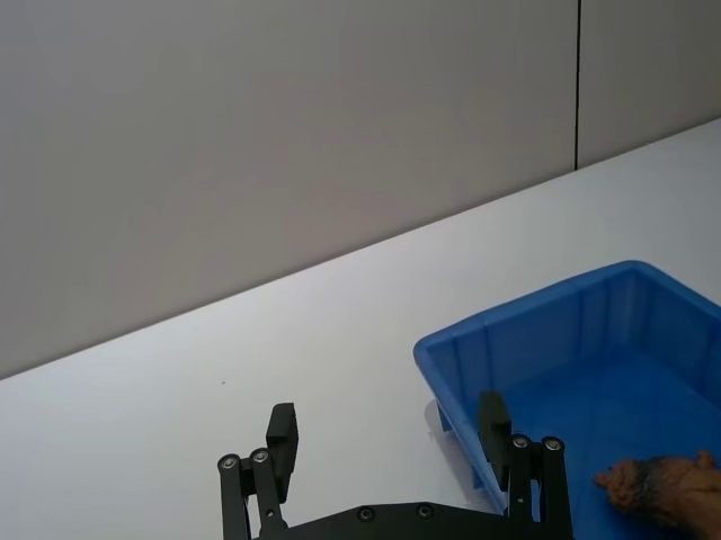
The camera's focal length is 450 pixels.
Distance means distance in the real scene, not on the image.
<question>Could you work out the distance between point (683, 308) and point (154, 260)?</question>
<answer>44.6 centimetres</answer>
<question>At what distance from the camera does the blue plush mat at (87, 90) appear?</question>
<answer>No blue plush mat visible</answer>
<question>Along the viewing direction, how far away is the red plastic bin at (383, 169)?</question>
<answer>Can't see any red plastic bin</answer>
<question>Do you have the box in sight?</question>
<answer>Yes</answer>
<question>Tell me if point (552, 356) is beyond 20 centimetres from the camera.</question>
<answer>Yes</answer>
